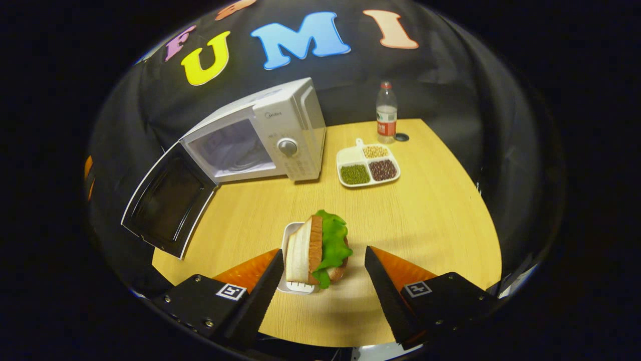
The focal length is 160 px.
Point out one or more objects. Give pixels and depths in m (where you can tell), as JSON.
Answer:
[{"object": "small white tray", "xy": [290, 286]}, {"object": "sandwich", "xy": [318, 248]}, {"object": "table", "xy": [430, 215], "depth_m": 0.273}]

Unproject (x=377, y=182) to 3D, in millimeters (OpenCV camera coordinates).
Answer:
(127, -4, 354)

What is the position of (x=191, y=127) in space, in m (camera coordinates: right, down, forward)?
(-0.709, -0.347, 0.595)

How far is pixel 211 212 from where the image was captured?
444mm

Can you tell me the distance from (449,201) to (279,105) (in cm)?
41.9

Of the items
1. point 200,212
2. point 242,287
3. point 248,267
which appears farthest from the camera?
point 200,212

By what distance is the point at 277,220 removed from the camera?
364 mm

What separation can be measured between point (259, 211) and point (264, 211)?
16 millimetres

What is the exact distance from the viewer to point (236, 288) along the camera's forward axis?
65 mm

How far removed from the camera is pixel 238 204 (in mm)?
436

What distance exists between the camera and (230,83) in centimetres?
46.8

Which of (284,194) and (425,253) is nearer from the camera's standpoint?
(425,253)

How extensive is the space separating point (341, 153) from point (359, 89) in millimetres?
329

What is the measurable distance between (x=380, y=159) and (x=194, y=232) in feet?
2.131

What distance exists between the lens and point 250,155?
48.8 cm

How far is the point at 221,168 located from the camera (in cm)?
51.3

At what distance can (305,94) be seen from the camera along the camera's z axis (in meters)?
0.343

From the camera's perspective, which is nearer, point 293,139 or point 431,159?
point 293,139
